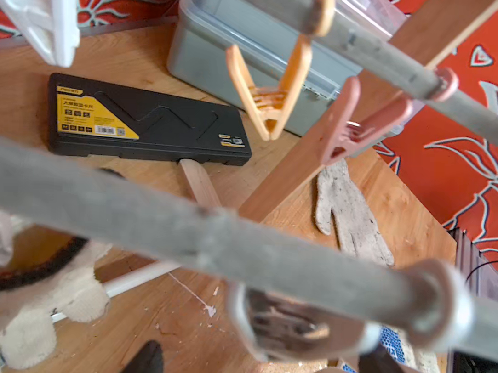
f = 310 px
How long is the black case in reality? -> 242 mm
How far does the black case lie from the point of view of this shot? -> 405 mm
I'd like to know the width of the black case. -> 89 mm
